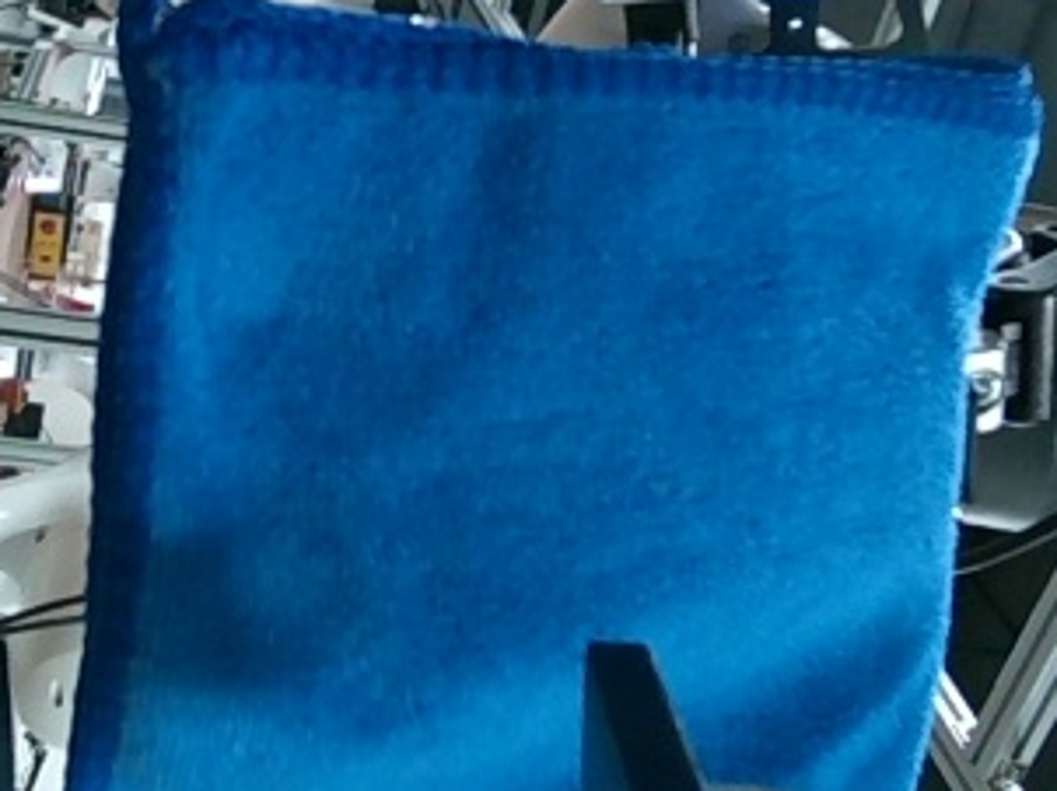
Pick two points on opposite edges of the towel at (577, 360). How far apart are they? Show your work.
True span ≈ 11.0 cm
Edge pixels: (100, 404), (971, 325)
Span in the image = sqrt((971 - 100)^2 + (404 - 325)^2) = 875 px
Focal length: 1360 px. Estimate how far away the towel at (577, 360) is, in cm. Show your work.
Depth = focal length * true span / span in the image = 1360 * 11.0 / 875 = 17.1 cm
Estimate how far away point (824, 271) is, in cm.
17.0
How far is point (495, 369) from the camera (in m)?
0.160
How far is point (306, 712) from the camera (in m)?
0.162
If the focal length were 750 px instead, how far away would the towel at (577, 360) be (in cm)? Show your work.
Depth = focal length * true span / span in the image = 750 * 11.0 / 875 = 9.4 cm
